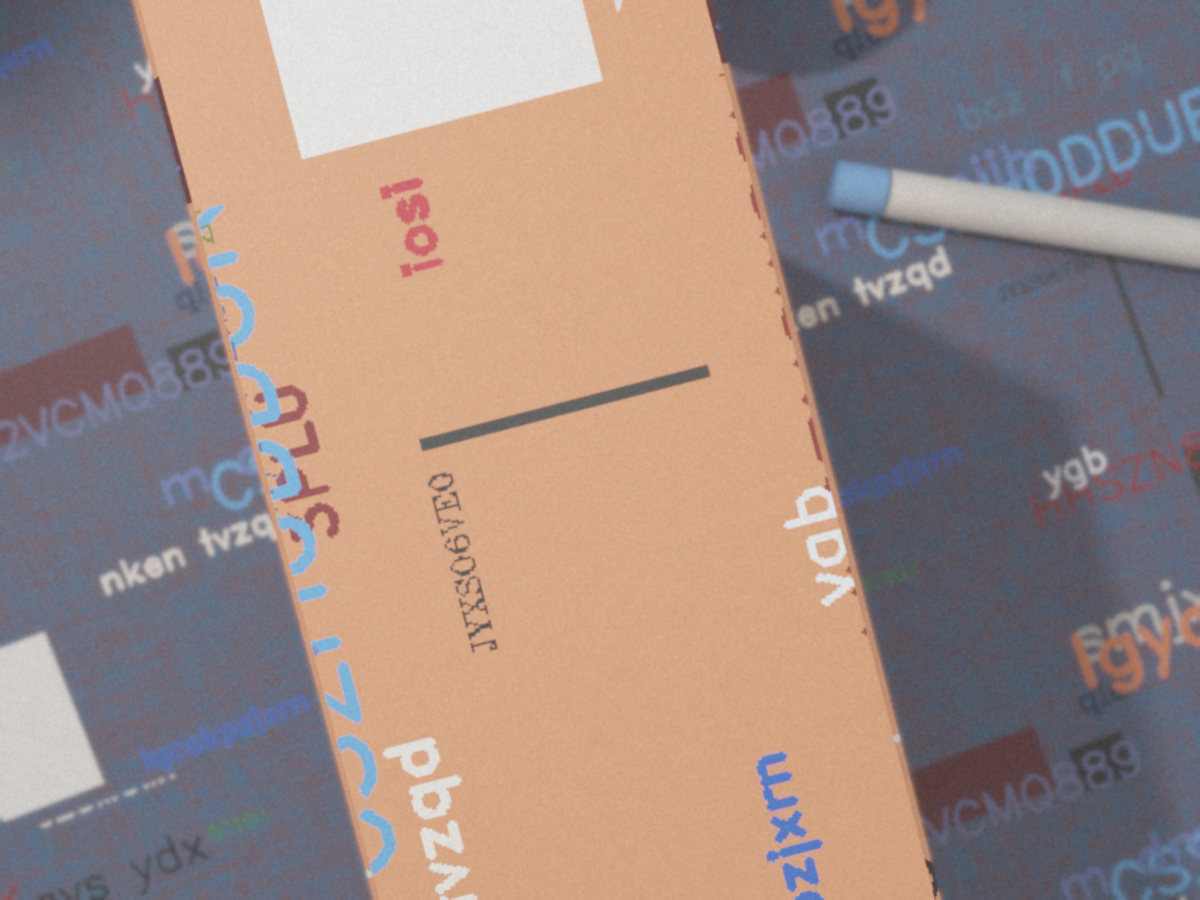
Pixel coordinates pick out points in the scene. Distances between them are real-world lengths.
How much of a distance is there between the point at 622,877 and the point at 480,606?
3.2cm

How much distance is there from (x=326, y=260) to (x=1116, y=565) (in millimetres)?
279

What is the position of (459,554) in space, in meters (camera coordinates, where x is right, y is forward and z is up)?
(-0.015, 0.150, -0.011)

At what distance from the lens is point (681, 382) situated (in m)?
0.150

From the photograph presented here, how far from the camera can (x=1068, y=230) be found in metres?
0.356

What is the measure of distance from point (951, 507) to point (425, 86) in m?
0.252

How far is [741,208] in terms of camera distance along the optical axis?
0.149 meters

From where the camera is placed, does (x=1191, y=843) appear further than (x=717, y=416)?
Yes

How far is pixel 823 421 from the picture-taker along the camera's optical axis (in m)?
0.369

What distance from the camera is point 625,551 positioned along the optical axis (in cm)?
15.0

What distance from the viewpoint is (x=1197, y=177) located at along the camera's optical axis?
14.45 inches

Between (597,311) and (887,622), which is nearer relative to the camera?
(597,311)

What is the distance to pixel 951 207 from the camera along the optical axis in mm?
356

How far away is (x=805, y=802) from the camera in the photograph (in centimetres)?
15.1

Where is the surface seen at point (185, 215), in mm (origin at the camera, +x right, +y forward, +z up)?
(-107, 368, 60)

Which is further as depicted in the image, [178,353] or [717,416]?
[178,353]

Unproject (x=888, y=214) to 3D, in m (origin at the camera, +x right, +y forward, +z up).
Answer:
(0.073, 0.359, 0.059)

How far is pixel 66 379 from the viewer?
36.9cm
